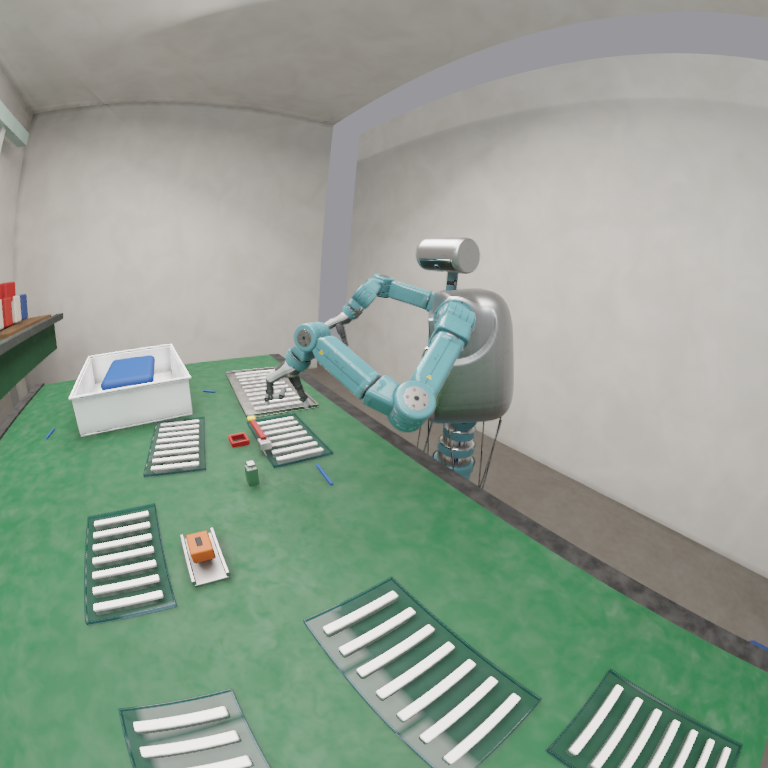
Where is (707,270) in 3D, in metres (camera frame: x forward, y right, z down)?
(1.218, 1.856, -0.651)

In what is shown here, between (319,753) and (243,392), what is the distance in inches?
50.34

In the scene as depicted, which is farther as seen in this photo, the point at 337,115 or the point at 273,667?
the point at 337,115

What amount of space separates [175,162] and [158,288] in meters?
1.36

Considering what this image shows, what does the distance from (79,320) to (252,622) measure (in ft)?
11.98

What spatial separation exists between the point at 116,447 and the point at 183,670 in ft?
2.53

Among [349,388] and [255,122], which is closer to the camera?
[349,388]

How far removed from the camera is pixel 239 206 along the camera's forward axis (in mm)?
3084

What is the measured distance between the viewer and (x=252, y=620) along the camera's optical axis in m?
0.42

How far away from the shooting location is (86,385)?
100.9 cm

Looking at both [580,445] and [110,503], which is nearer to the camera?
[110,503]

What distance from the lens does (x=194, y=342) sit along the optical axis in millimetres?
3278

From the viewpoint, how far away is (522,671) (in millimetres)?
348

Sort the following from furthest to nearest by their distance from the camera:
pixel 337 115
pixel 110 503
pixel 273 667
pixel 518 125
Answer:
pixel 337 115
pixel 518 125
pixel 110 503
pixel 273 667

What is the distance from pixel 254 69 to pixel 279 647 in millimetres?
3657

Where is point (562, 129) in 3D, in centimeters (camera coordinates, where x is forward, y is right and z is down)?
(171.8, 130.0, -185.3)

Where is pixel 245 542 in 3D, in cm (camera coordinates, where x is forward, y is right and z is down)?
(58.2, -27.6, 31.6)

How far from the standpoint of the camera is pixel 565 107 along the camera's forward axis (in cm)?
163.0

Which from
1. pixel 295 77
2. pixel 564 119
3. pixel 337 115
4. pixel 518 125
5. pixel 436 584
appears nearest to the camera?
pixel 436 584

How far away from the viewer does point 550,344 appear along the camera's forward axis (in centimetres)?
221.4

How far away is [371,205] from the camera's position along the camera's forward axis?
12.017 feet

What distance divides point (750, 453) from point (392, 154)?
420.7cm

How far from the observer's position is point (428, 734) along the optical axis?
25.6cm
